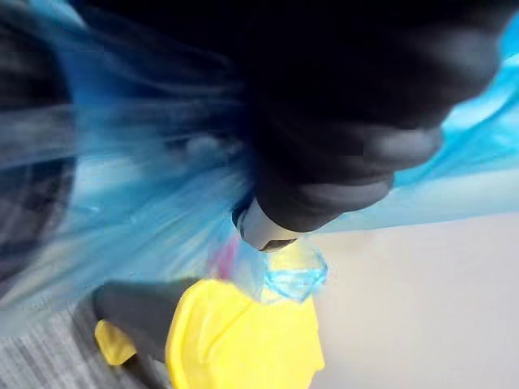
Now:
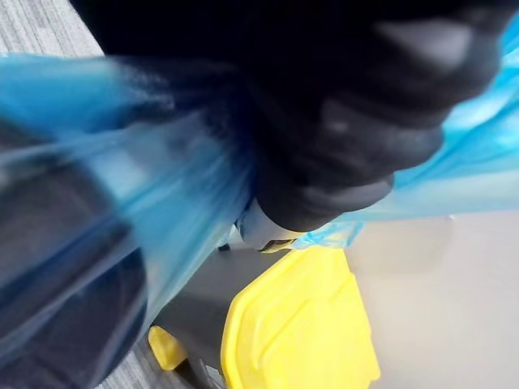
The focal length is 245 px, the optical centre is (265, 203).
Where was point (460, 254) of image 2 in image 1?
[403, 246]
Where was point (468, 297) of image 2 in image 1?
[408, 284]
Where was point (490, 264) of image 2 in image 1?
[428, 255]
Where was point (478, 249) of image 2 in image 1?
[419, 241]
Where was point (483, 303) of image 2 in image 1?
[420, 290]
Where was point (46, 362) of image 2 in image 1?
out of view
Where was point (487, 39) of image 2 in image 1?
on the gripper
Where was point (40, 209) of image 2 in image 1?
out of view
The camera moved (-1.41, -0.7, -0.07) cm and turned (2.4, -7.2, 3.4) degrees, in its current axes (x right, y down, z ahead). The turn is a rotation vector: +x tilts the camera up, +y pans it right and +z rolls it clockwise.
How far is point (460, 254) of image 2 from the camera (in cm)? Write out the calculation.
In image 1: (403, 246)
Lens distortion: small
Corrected for the turn = (403, 246) rotated by (-2.4, 7.2, -3.4) degrees = (451, 251)
Shift in x = 451 - 460 = -9 px, too small to triangulate
Estimated depth: about 39.6 cm
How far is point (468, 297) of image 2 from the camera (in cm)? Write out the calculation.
In image 1: (408, 284)
Lens distortion: small
Corrected for the turn = (408, 284) rotated by (-2.4, 7.2, -3.4) degrees = (461, 293)
Shift in x = 461 - 468 = -7 px, too small to triangulate
Estimated depth: about 41.3 cm
